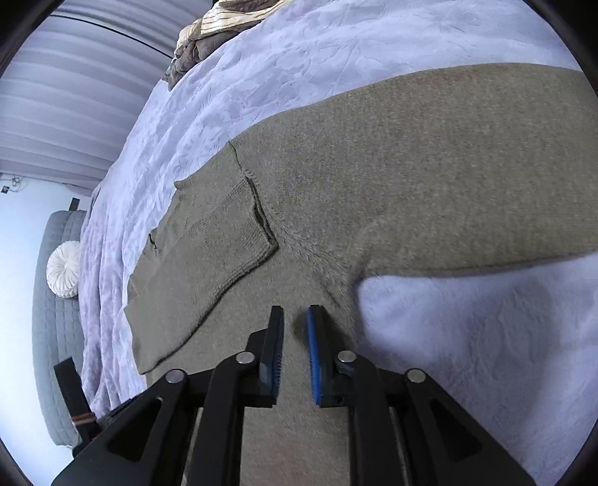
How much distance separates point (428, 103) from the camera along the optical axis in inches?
4.08

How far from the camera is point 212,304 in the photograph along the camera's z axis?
0.201 m

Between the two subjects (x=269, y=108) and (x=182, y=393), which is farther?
(x=269, y=108)

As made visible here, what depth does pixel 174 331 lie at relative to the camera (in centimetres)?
24.0

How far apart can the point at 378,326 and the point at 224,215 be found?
0.549ft

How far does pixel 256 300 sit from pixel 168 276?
0.167 m

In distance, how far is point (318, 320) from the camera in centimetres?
11.2

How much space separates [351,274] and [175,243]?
0.777 ft

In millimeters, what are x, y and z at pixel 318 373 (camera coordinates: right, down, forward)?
(10, 43, 76)

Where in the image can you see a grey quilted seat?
(52, 336)

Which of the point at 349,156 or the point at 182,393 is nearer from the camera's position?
the point at 182,393

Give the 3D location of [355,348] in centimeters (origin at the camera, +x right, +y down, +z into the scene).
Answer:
(3.6, 5.4, 12.0)

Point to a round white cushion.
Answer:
[63, 269]

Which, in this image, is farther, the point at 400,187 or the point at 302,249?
the point at 302,249

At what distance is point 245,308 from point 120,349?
594mm

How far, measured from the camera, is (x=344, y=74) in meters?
0.149

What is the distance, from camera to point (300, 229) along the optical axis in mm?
157

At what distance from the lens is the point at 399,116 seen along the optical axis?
4.64 inches

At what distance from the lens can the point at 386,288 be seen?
117 millimetres
